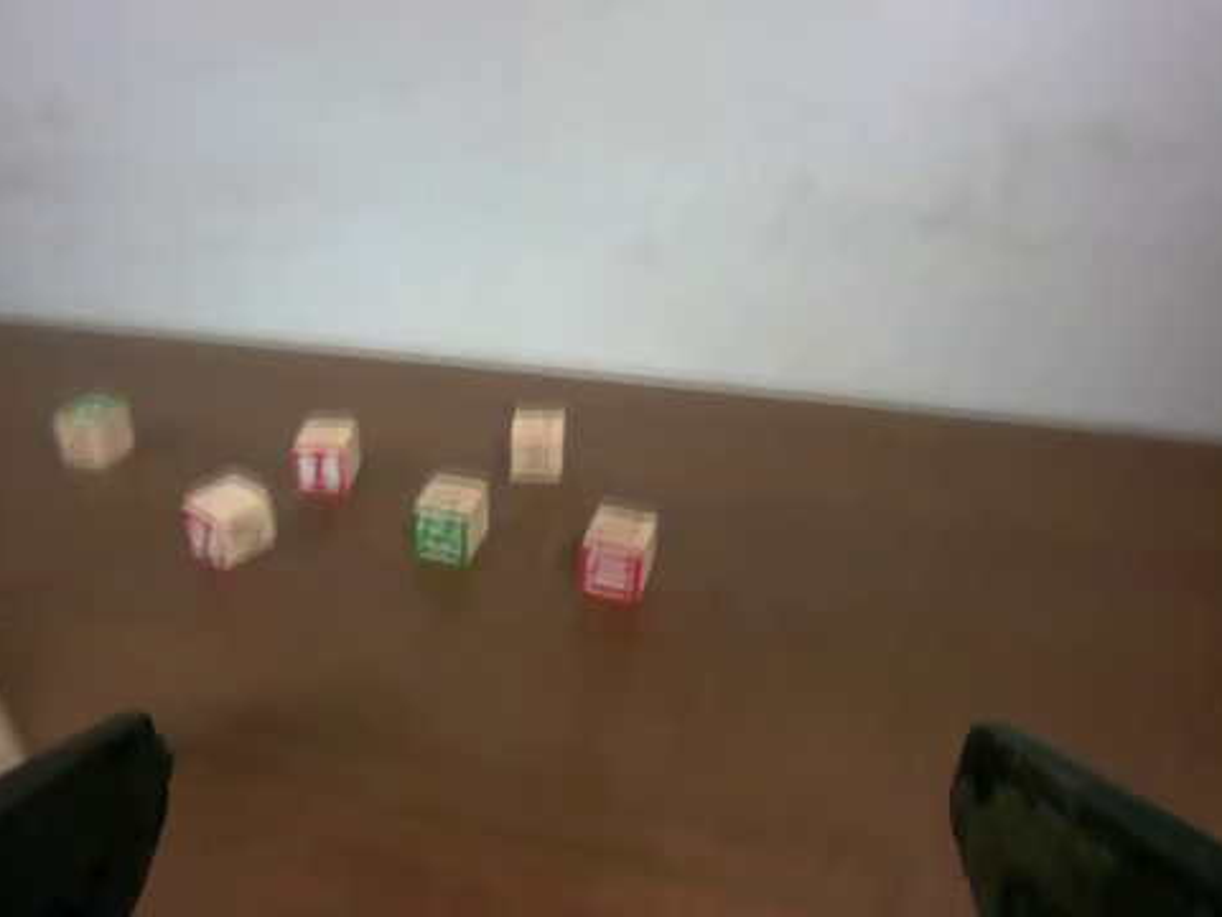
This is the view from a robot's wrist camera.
What's the actual width across the plain-looking pale block located at (225,505)?
(A) 22 millimetres
(B) 44 millimetres
(C) 11 millimetres
B
